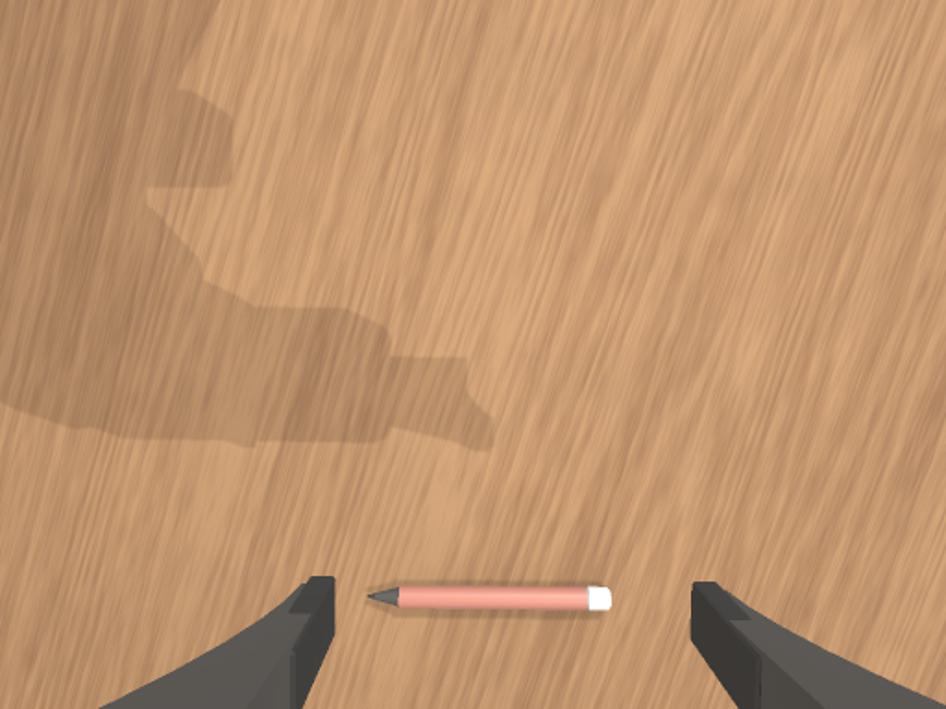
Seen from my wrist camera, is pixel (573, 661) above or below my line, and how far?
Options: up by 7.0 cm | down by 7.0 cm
down by 7.0 cm
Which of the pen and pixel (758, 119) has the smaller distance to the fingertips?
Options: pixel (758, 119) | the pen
the pen
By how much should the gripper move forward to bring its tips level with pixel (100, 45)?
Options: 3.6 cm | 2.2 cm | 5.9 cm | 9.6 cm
9.6 cm
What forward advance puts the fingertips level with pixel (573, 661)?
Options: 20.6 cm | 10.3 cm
10.3 cm
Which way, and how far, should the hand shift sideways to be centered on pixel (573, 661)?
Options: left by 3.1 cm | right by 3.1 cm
right by 3.1 cm
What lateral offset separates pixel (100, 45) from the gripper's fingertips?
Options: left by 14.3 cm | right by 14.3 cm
left by 14.3 cm
